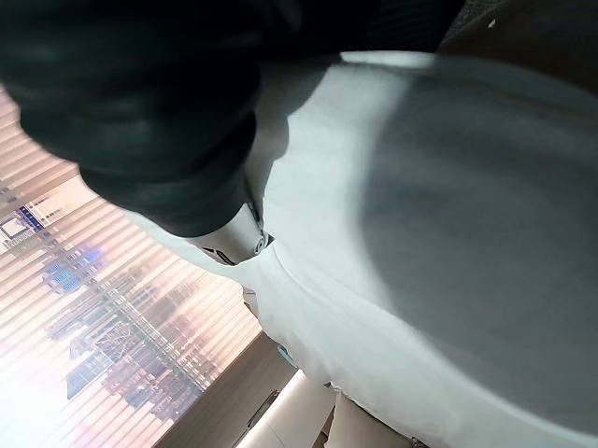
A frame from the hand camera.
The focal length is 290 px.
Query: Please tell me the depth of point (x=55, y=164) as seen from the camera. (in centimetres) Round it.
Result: Point (x=55, y=164) has a depth from the camera of 119 centimetres.
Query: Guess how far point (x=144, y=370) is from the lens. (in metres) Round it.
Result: In camera coordinates, point (x=144, y=370) has a depth of 1.33 metres.
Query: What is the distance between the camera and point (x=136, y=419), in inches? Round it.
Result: In this image, the depth of point (x=136, y=419) is roughly 51 inches.
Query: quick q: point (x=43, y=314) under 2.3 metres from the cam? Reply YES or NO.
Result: YES
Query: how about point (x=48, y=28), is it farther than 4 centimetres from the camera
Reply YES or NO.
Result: YES
